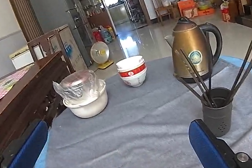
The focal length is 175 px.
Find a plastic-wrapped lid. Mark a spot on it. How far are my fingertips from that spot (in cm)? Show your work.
Where the fingertips would meet: pixel (116, 117), depth ≈ 13.1 cm
Plastic-wrapped lid: pixel (76, 83), depth ≈ 60.6 cm
Forward = object depth − fingertip depth = 60.6 − 13.1 = 47.5 cm
Right of the fingertips ≈ -14.1 cm
Down from the fingertips ≈ 0.8 cm
Straight-line distance = √(forward² + right² + down²) = √(47.5² + (-14.1)² + 0.8²) = 49.6 cm
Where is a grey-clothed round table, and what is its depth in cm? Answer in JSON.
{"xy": [131, 160], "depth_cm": 40.8}
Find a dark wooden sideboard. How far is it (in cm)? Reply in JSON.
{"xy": [9, 98], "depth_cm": 57.1}
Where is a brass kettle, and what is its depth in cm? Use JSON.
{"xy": [192, 53], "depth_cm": 56.7}
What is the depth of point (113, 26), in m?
4.662
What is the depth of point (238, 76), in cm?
31.6
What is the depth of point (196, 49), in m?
0.561
